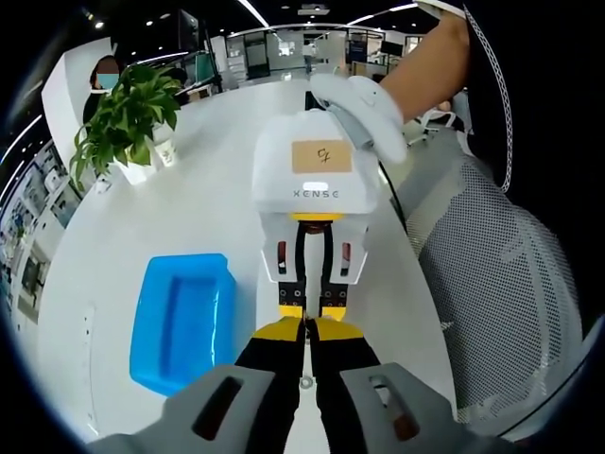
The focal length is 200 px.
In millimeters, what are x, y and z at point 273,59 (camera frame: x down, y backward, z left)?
(-4702, -4011, 906)

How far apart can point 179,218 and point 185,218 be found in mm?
17

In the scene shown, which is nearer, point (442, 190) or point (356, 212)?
point (356, 212)

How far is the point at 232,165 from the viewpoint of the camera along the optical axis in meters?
0.425

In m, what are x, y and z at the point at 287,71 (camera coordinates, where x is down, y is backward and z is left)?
(-4.383, -4.298, 0.515)

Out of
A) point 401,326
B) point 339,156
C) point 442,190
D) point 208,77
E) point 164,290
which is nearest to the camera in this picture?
point 339,156

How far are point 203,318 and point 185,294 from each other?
4.8 centimetres

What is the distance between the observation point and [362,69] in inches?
139.65

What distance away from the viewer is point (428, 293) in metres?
0.213

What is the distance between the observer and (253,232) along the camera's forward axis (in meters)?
0.294

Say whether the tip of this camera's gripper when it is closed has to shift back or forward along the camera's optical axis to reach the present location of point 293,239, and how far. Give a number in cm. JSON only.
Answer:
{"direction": "forward", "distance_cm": 3.9}

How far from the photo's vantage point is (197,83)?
1050 millimetres

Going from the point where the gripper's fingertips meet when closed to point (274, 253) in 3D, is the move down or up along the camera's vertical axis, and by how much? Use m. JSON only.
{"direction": "up", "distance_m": 0.038}

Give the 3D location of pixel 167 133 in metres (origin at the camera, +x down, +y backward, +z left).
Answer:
(-0.275, -0.430, 0.403)

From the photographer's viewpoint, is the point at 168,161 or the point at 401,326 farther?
the point at 168,161

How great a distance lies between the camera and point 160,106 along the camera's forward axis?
30.8 centimetres

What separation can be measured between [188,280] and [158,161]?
0.438 meters

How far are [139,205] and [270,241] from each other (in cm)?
44.5

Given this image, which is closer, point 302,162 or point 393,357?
point 302,162

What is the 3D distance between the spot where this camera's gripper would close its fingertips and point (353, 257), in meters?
0.061

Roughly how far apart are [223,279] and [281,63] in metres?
6.109

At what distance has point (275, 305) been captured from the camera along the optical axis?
0.728 feet

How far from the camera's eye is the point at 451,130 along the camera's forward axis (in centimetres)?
20.6

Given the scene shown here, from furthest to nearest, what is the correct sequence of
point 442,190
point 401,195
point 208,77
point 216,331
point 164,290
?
point 208,77 → point 401,195 → point 442,190 → point 164,290 → point 216,331

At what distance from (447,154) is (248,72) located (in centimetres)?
615.0

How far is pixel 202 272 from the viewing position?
0.225 metres

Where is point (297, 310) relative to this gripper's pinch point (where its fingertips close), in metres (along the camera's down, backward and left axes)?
(0.011, -0.044, 0.011)
